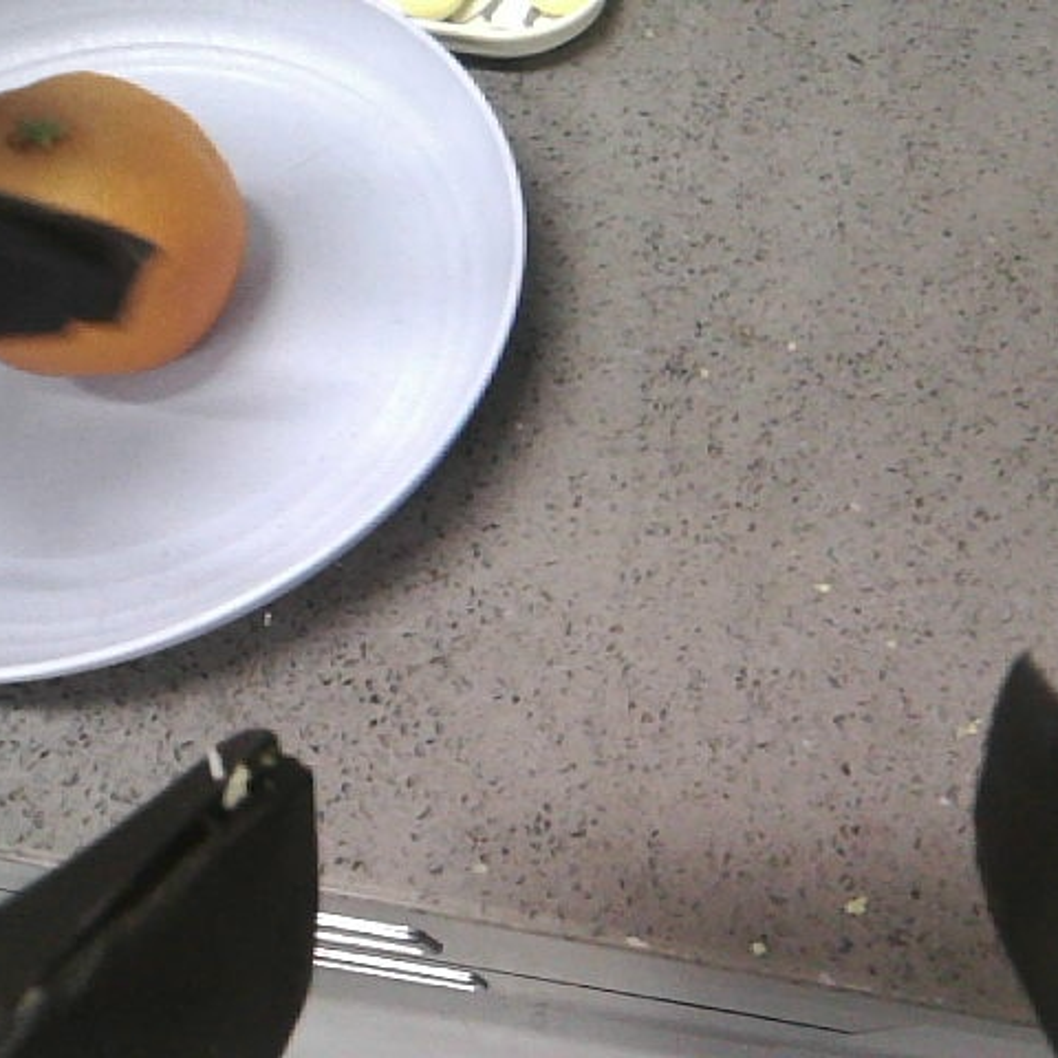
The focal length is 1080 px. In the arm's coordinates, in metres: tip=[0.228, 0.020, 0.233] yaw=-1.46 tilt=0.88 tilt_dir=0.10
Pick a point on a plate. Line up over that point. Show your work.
Plate: at (106, 519)
Where the gripper would land: (645, 960)
Error right in the picture ≈ -0.129 m
Error up in the picture ≈ 0.101 m
Picture right, in the arm's axes = (cos(yaw), sin(yaw)) = (cos(-1.46), sin(-1.46)) = (0.111, -0.994)
Picture up, in the arm's axes = (-sin(yaw), cos(yaw)) = (0.994, 0.111)
Move = error right × picture right + error up × picture up = -0.129 × (0.111, -0.994) + 0.101 × (0.994, 0.111) = (0.086, 0.139) m
New position = tip + move = (0.228, 0.020) + (0.086, 0.139) = (0.314, 0.159) m
Distance to move = √(0.086² + 0.139²) = 0.163 m
Already lined up (within 0.02 m)? 0.163 ≥ 0.02, so no
